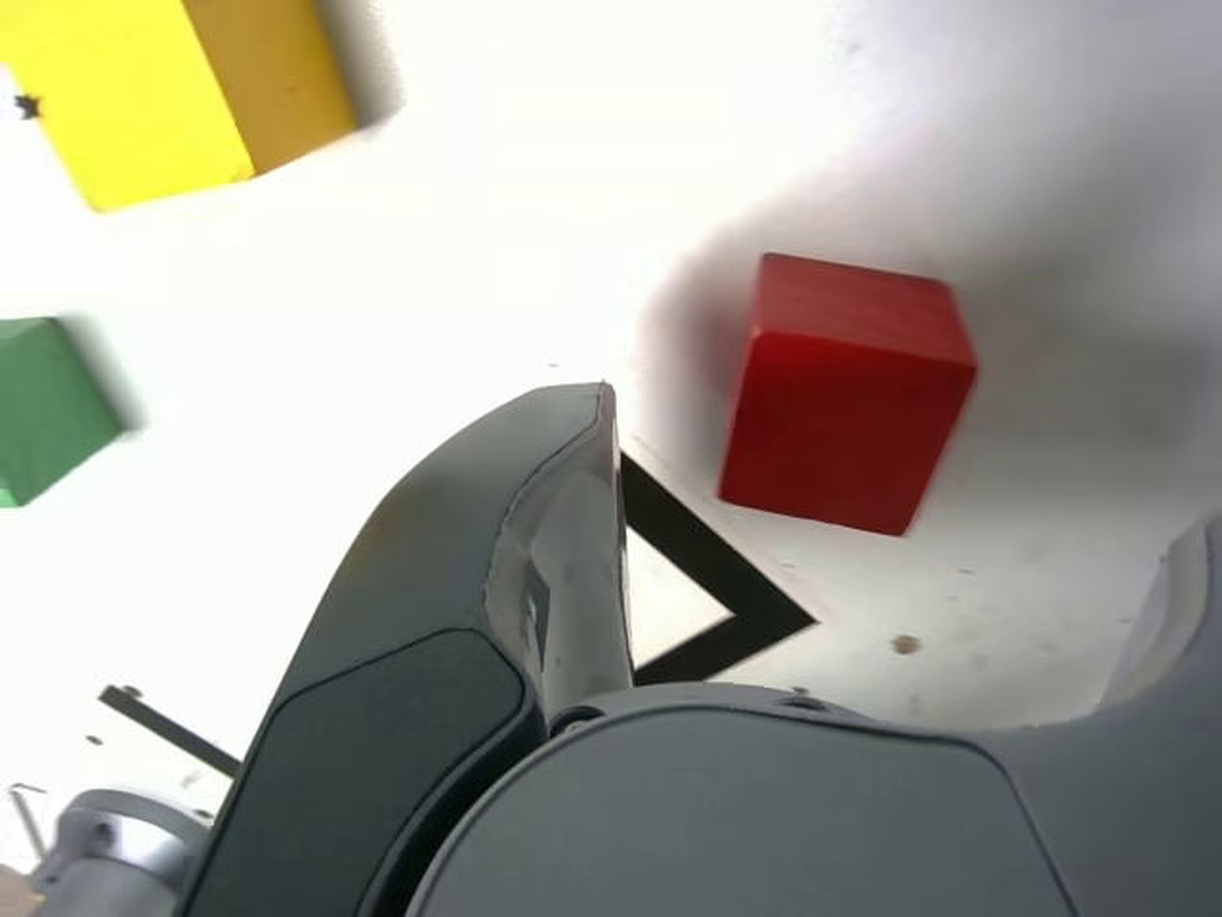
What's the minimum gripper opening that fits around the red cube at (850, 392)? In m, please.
My estimate is 0.040m.
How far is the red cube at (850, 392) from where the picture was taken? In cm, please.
13.5cm from the camera.
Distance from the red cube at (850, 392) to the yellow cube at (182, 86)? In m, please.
Somewhere around 0.128m.
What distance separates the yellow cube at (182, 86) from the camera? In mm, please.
Roughly 126mm.
